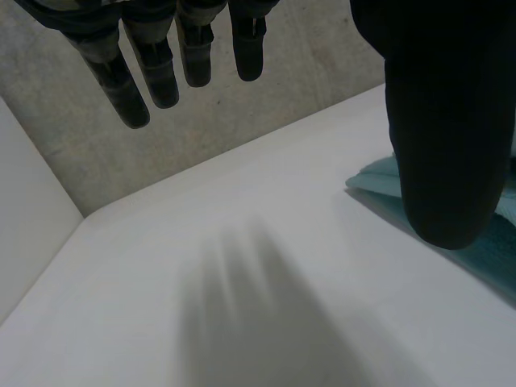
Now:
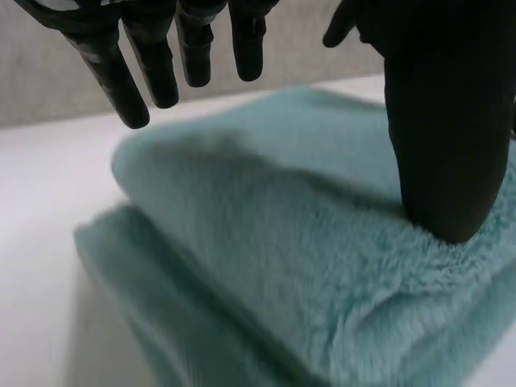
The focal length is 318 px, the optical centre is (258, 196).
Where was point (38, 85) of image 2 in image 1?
[232, 116]
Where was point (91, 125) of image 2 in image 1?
[278, 137]
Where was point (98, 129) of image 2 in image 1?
[287, 139]
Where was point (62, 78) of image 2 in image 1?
[247, 107]
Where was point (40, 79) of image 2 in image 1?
[233, 112]
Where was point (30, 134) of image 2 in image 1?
[236, 155]
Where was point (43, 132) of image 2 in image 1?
[246, 151]
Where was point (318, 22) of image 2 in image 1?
out of view
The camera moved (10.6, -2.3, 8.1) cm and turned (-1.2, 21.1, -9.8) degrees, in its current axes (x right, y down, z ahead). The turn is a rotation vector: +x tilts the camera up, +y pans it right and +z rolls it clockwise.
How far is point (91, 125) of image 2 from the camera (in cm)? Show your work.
Same point in image 1: (278, 137)
Lens distortion: small
Corrected for the turn = (278, 137) rotated by (1.2, -21.1, 9.8) degrees = (169, 122)
Shift in x = 169 − 91 = 78 px
Pixels from centre = 169 − 258 = -89 px
Depth = (focal length × move right − pixels from centre × move ahead) / shift = (318 × 10.6 − (-89) × 8.1) / 78 = (3370.8 − (-720.9)) / 78 = 4091.7 / 78 = 52.5 cm
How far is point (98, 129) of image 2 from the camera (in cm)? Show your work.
Same point in image 1: (287, 139)
Lens distortion: small
Corrected for the turn = (287, 139) rotated by (1.2, -21.1, 9.8) degrees = (178, 126)
Shift in x = 178 − 98 = 80 px
Pixels from centre = 178 − 258 = -80 px
Depth = (focal length × move right − pixels from centre × move ahead) / shift = (318 × 10.6 − (-80) × 8.1) / 80 = (3370.8 − (-648)) / 80 = 4018.8 / 80 = 50.2 cm
